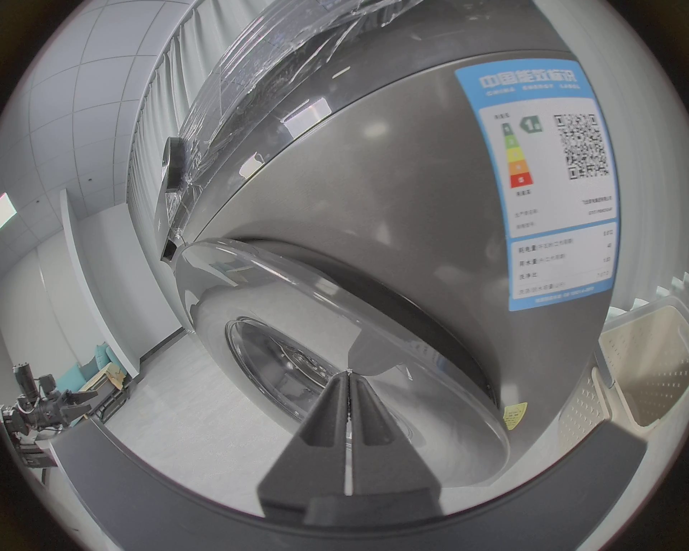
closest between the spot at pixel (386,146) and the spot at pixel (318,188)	the spot at pixel (386,146)
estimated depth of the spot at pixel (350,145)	7.5 centimetres
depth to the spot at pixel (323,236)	10.3 centimetres
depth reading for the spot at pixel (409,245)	8.7 centimetres
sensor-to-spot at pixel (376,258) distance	9.5 centimetres
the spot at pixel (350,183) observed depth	8.4 centimetres
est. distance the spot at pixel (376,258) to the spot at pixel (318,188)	4.8 centimetres
